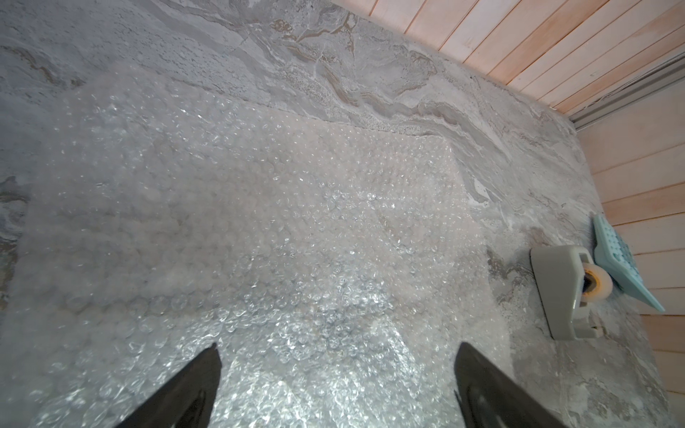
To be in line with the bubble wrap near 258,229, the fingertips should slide 6.5 cm to the left.
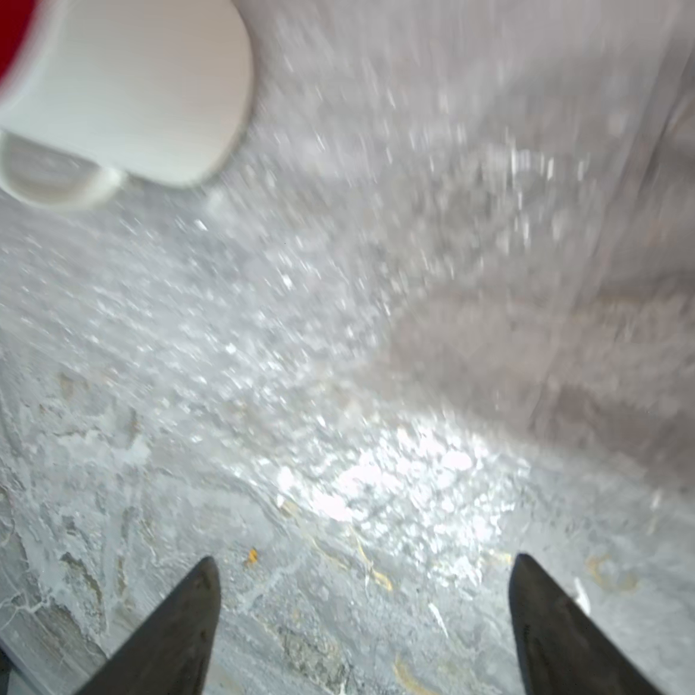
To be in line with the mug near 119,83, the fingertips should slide 8.5 cm to the left.
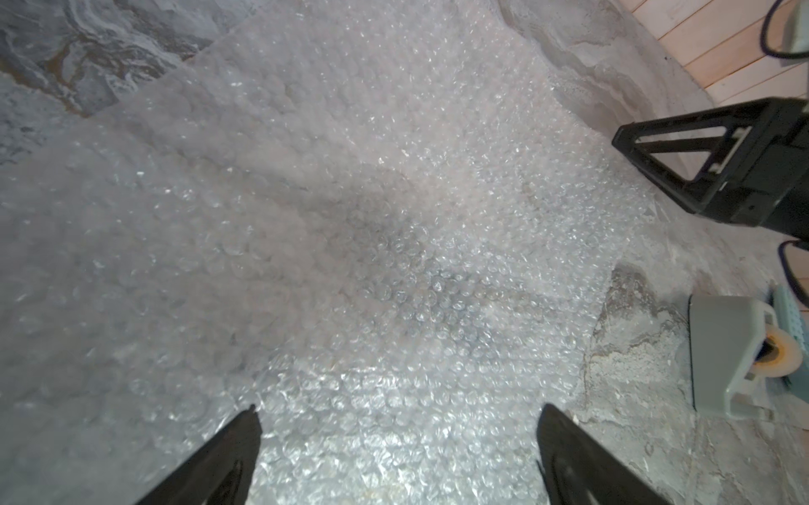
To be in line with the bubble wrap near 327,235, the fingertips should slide 3.9 cm to the left.
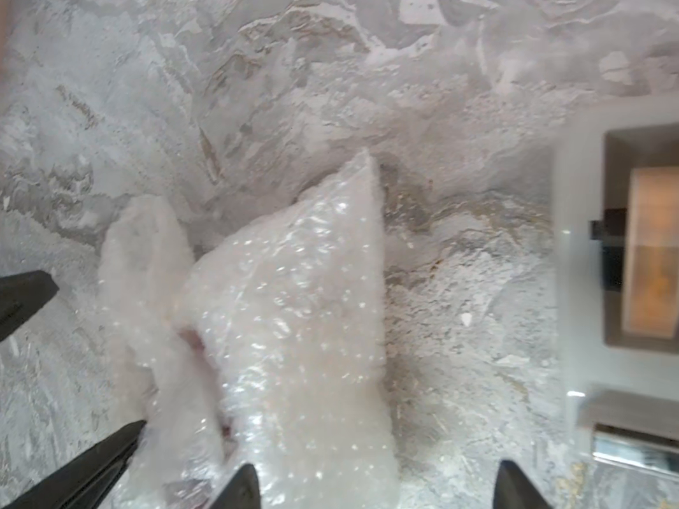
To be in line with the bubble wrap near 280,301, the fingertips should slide 4.1 cm to the left.
